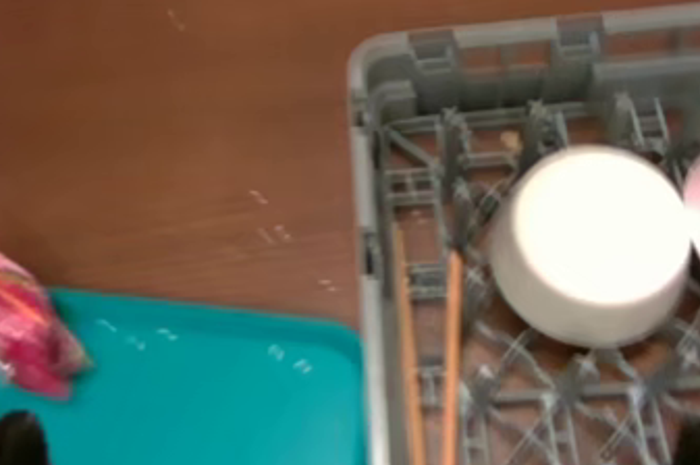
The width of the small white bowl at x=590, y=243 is 107 millimetres.
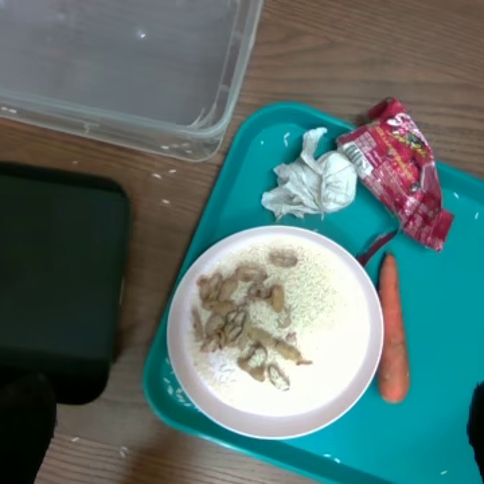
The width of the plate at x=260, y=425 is 185 millimetres.
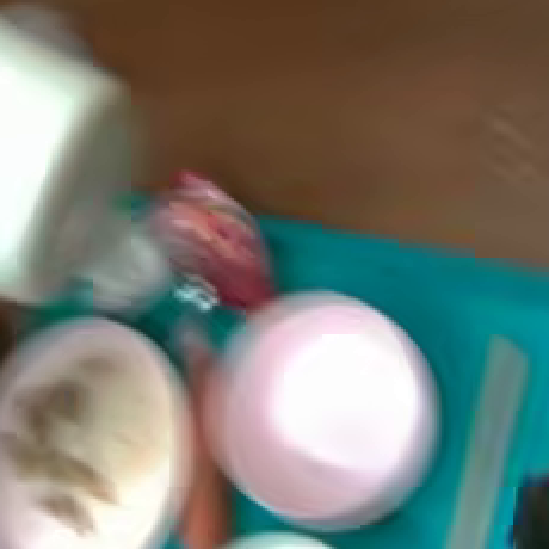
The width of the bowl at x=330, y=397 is 119 millimetres.
